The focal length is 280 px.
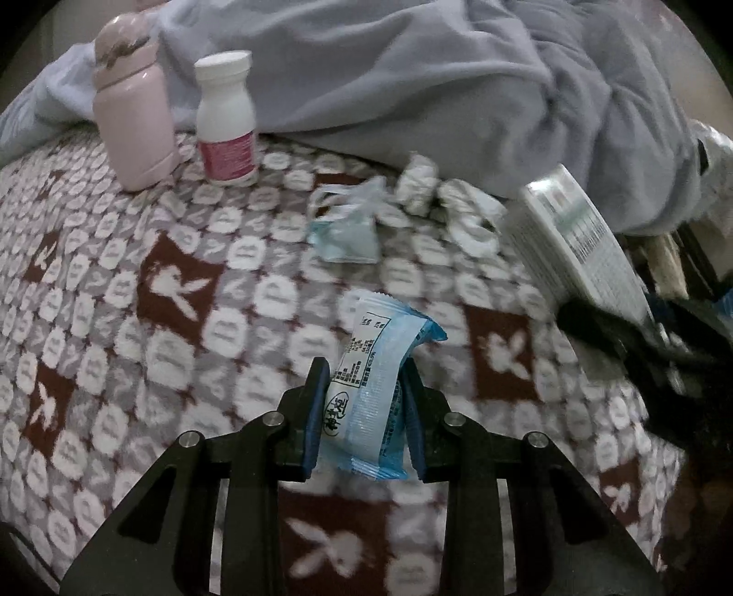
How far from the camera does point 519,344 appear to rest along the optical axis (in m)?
0.158

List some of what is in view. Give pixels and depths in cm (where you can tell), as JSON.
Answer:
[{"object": "pink flask", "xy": [133, 114]}, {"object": "crumpled clear plastic bag", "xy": [347, 225]}, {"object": "bunched grey blanket", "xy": [435, 77], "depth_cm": 13.7}, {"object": "pink label", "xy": [229, 158], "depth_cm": 18.0}, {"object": "light blue snack wrapper", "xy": [374, 390], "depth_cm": 9.6}]

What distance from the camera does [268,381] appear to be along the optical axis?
0.128 m

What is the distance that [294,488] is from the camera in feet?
0.333

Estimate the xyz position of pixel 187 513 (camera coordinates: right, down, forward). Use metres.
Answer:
(-0.040, 0.049, 0.042)

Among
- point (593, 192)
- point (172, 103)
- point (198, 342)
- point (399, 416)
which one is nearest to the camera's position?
point (399, 416)

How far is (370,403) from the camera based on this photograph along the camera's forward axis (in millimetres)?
94

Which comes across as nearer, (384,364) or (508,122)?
(384,364)

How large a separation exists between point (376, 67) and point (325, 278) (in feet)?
0.506

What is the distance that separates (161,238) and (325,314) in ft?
0.378

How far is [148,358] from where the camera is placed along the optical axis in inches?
4.09

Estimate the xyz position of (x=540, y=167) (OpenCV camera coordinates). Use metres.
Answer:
(0.133, -0.100, 0.164)

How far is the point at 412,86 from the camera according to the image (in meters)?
0.148

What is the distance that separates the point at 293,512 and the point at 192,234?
0.588 feet

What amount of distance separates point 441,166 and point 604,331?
0.533 feet

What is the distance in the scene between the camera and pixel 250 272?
0.162m

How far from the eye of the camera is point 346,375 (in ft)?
0.331

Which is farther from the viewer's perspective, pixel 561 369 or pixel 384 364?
pixel 561 369
